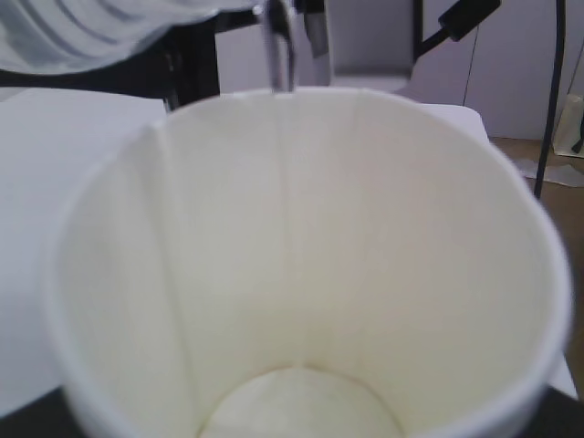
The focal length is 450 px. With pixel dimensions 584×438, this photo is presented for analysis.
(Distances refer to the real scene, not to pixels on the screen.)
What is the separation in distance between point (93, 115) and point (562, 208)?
5.103 feet

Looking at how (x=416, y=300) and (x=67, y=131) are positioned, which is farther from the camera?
(x=67, y=131)

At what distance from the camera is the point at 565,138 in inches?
69.08

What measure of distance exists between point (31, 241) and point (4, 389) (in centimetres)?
12.7

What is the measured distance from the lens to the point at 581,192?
1627 mm

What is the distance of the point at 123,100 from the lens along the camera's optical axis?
55.9cm

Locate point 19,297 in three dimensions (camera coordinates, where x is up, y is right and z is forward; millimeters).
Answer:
(-56, -163, 271)

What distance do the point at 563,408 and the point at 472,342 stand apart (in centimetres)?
1.8

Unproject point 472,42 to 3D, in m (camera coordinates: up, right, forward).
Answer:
(0.568, 0.632, 1.589)

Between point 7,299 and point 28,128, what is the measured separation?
11.34 inches

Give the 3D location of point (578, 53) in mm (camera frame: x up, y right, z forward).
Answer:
(529, 1006, 1587)

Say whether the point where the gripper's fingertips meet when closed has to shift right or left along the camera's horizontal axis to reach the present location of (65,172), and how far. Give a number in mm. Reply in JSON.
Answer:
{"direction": "left", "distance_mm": 205}

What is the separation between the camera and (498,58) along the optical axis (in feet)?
5.228

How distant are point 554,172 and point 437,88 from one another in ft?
1.792

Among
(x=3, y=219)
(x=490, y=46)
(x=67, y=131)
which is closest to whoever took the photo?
(x=3, y=219)

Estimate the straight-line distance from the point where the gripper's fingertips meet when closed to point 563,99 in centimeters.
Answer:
191.3

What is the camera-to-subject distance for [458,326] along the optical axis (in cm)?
8.7

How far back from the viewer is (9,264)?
29.8 centimetres

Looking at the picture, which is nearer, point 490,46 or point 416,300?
point 416,300

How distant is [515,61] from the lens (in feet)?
5.200

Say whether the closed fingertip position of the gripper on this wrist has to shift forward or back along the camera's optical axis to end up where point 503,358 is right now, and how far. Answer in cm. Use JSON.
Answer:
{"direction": "back", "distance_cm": 4.8}

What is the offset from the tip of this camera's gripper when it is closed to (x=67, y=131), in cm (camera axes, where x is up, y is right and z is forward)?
(10.9, -24.1, 36.2)

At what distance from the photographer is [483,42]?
1.577m

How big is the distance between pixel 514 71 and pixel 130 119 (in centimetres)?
150.8

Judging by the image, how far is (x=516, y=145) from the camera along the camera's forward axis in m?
1.767

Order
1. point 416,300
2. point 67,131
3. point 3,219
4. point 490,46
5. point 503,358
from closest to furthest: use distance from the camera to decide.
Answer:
point 503,358
point 416,300
point 3,219
point 67,131
point 490,46

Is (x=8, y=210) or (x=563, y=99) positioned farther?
(x=563, y=99)
